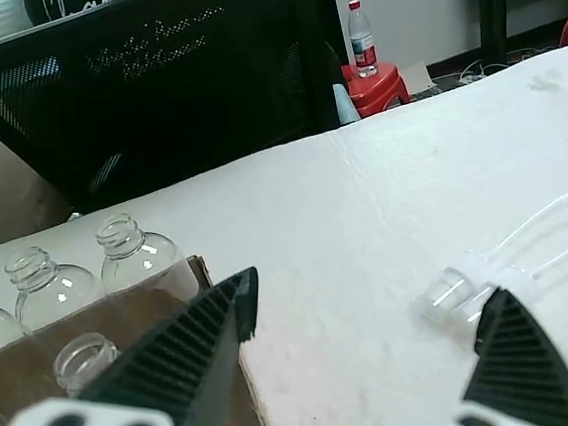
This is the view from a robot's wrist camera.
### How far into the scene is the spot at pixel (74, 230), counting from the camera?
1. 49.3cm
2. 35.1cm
1

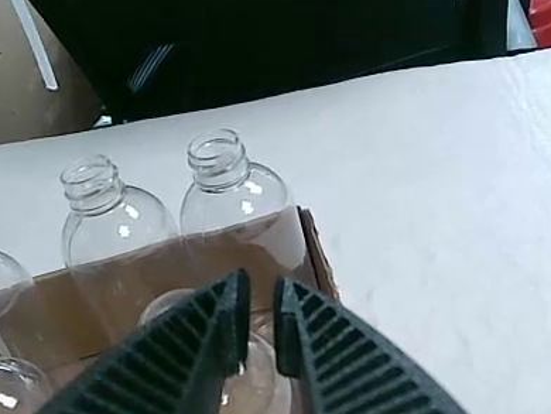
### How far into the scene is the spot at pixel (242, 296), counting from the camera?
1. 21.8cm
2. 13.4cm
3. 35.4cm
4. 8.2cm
2

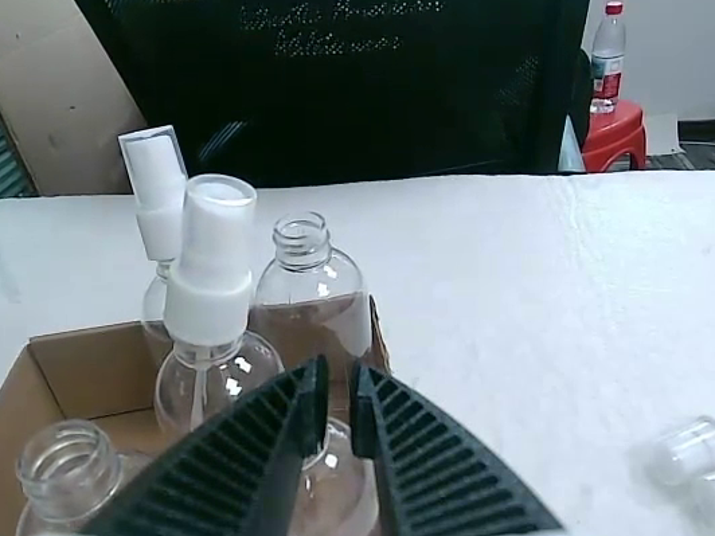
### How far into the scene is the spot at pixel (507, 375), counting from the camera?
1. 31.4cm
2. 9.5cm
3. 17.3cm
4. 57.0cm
1

